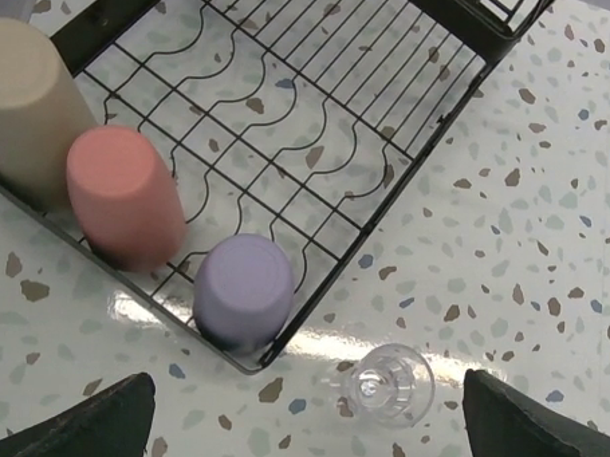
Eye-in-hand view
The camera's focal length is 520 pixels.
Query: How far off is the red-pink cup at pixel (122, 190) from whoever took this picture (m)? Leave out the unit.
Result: 0.318
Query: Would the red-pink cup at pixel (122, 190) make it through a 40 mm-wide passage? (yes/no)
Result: no
